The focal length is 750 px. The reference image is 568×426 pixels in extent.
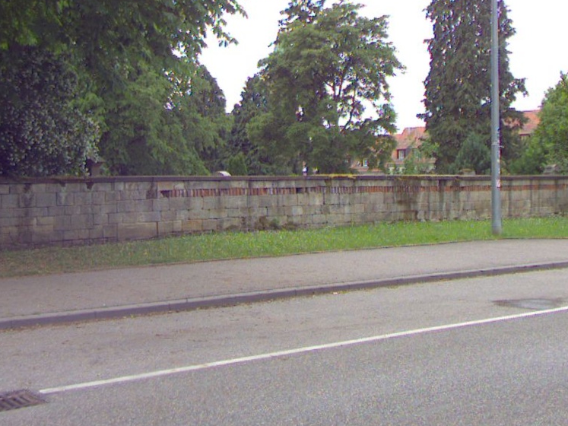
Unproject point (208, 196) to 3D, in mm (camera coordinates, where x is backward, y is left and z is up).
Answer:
(-17093, 1745, 353)

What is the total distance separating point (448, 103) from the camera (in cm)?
5635

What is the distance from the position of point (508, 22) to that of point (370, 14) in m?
10.2

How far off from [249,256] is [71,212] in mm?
4066

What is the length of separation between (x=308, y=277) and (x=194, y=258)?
8.09 feet

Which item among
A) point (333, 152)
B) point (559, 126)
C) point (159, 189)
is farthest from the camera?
point (333, 152)

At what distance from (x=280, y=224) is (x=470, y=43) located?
4102 cm

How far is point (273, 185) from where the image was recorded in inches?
724

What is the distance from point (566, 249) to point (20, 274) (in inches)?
408

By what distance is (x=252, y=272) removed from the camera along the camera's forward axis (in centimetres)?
1105

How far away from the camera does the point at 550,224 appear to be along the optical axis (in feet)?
66.5

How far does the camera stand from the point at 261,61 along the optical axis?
176 feet

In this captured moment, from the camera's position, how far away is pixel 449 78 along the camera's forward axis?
56.5 m

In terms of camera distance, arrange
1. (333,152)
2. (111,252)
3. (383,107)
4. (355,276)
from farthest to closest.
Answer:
1. (383,107)
2. (333,152)
3. (111,252)
4. (355,276)

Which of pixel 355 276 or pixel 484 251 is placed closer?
pixel 355 276

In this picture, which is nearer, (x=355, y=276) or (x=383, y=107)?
(x=355, y=276)

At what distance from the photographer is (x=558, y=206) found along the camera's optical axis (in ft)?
88.5

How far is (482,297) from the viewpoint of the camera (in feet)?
33.2

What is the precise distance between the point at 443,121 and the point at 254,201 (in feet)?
133

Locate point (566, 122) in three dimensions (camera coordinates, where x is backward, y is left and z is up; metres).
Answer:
(-27.67, -9.79, 3.09)

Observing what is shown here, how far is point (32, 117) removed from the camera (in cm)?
1420

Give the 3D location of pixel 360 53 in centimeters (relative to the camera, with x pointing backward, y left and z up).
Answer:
(-5354, -532, 1088)

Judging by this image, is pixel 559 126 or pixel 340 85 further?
pixel 340 85
